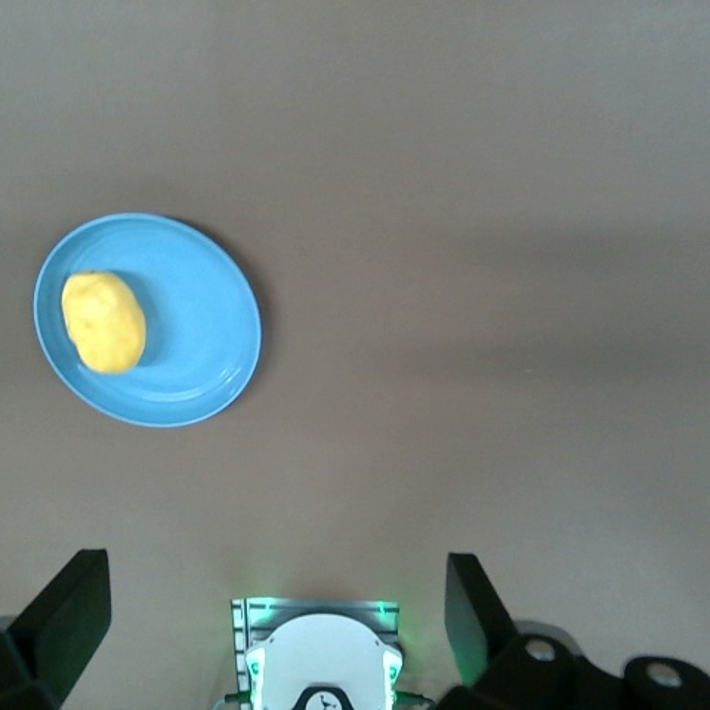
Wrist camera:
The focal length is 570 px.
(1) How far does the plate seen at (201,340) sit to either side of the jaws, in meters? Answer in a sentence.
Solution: The lateral offset of the plate seen at (201,340) from the gripper fingertips is 0.09 m to the left.
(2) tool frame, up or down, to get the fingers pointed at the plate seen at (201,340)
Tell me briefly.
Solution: You'd move up.
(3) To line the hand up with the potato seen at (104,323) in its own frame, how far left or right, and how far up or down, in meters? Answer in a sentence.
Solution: Move the gripper 0.16 m to the left and 0.05 m up.
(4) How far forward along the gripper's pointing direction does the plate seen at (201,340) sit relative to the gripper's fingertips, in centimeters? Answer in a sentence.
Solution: The approach-axis offset between the TCP and the plate seen at (201,340) is 36 cm.
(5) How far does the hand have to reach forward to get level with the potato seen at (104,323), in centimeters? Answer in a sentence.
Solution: Projected onto the approach axis, the distance from the fingertips to the potato seen at (104,323) comes to 31 cm.
